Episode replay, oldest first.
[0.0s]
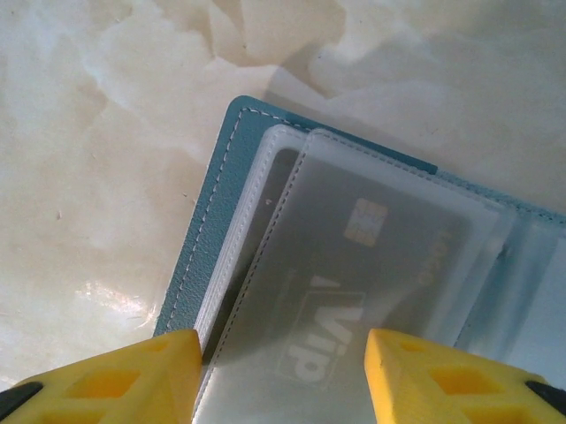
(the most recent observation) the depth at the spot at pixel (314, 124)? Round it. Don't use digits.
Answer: Ten centimetres
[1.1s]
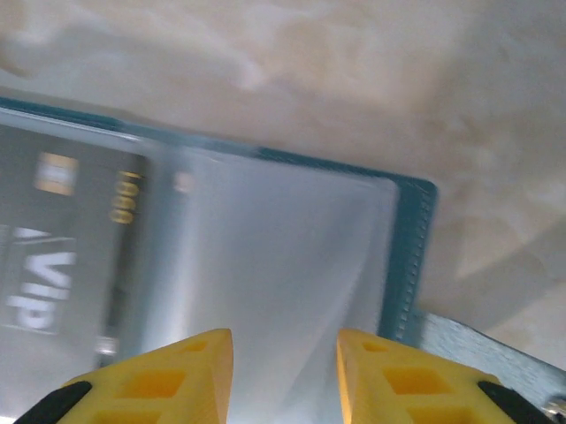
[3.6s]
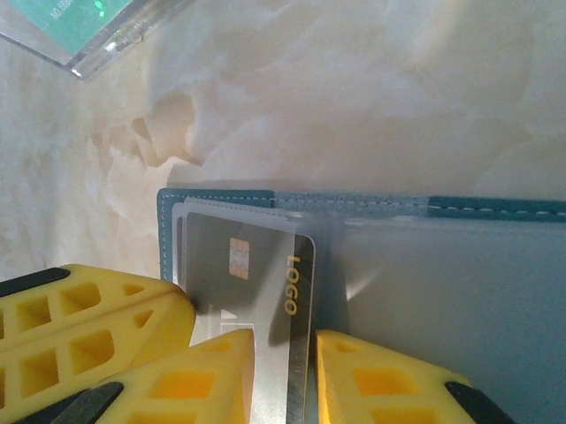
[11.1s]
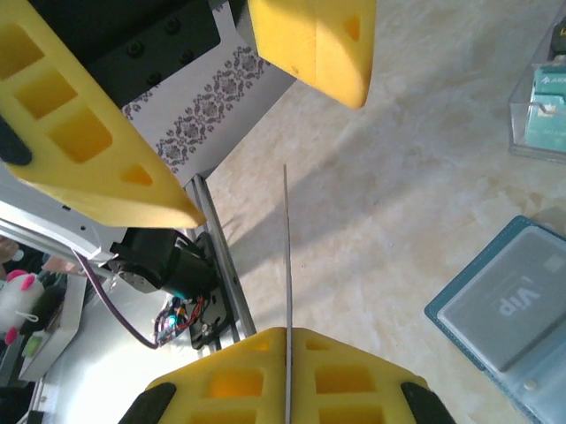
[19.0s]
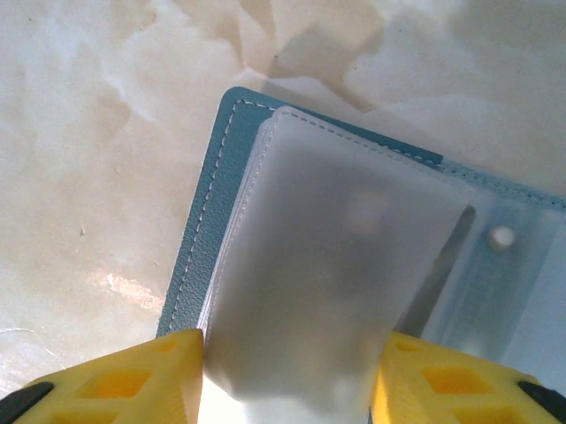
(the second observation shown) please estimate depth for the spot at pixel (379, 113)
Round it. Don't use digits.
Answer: Eleven centimetres
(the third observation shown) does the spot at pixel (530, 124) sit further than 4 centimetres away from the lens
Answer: Yes
